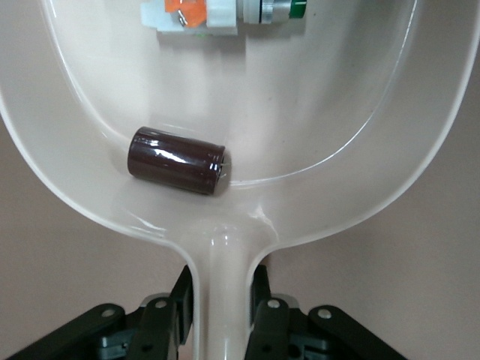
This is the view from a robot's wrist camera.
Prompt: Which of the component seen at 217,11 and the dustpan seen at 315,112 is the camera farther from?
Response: the dustpan

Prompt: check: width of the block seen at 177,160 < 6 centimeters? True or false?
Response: true

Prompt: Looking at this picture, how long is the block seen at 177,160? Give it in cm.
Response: 5.5 centimeters

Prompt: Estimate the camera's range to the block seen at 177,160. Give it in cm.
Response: 17.1 centimeters

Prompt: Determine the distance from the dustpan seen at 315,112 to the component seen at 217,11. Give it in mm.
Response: 80 millimeters

